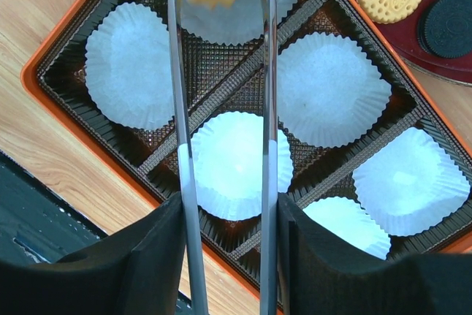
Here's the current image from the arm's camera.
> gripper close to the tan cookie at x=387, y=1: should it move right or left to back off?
left
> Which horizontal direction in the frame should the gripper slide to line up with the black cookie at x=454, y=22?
right
